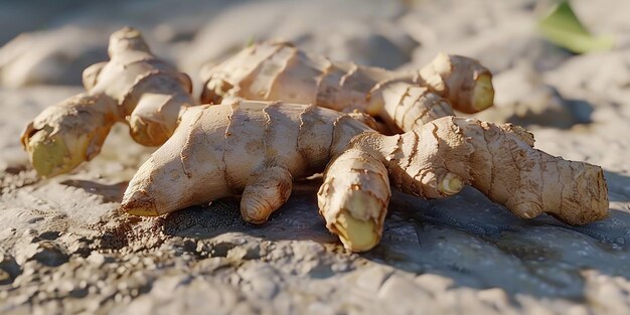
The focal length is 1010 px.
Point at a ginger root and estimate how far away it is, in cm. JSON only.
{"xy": [355, 169], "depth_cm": 29.4}
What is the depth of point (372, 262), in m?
0.287
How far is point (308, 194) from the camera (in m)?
0.330
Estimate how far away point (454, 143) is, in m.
0.306
